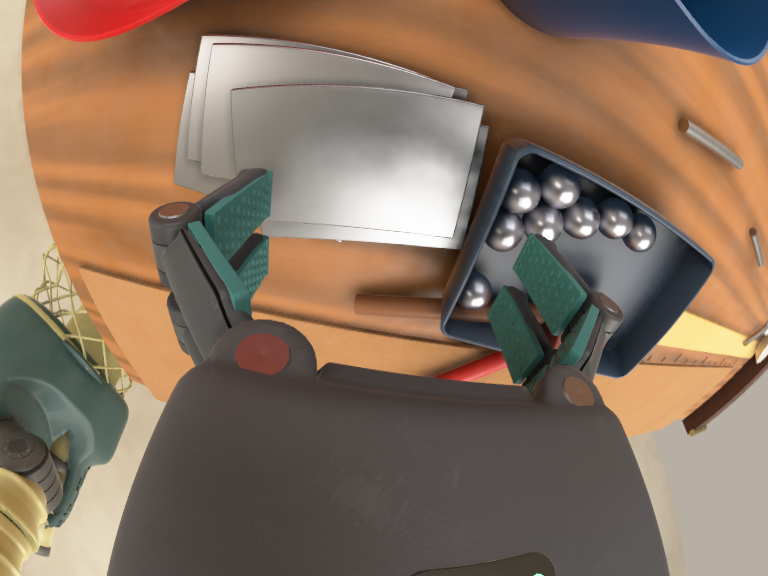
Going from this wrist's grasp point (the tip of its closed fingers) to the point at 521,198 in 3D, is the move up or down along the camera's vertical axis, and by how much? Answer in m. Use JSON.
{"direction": "up", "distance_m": 0.030}

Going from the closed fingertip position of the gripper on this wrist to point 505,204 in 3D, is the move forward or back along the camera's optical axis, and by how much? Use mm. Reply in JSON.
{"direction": "forward", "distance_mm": 18}

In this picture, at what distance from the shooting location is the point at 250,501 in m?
0.02

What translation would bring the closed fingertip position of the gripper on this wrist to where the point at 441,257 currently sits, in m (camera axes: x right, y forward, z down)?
(0.035, 0.073, -0.005)

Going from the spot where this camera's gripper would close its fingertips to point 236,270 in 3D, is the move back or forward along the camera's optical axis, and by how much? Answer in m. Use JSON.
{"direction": "back", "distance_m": 0.029}

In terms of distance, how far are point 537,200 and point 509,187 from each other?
18 millimetres

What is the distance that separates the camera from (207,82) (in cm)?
11.2

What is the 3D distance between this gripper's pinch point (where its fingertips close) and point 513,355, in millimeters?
69

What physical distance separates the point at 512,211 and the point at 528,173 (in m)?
0.02

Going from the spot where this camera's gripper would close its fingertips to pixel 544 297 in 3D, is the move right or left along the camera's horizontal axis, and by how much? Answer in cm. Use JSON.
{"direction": "right", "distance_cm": 5.8}

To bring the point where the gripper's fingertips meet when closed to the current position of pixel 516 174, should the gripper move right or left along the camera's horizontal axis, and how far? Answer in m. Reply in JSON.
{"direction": "right", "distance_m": 0.064}

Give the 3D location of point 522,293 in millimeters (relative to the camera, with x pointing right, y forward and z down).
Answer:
(68, 134, 3)

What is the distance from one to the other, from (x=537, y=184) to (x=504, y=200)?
0.02m

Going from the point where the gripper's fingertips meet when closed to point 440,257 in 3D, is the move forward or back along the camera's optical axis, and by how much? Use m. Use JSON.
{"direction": "forward", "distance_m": 0.073}

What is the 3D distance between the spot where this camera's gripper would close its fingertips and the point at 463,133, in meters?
0.07

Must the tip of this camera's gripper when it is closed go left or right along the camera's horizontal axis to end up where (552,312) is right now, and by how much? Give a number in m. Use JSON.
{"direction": "right", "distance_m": 0.057}

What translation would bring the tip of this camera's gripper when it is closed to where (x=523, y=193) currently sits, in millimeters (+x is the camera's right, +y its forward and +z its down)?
(67, 8, -32)

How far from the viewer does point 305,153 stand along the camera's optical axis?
140mm

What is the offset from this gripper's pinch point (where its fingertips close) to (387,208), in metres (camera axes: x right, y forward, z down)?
(-0.003, 0.032, -0.028)

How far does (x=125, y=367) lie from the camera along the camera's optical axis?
346mm
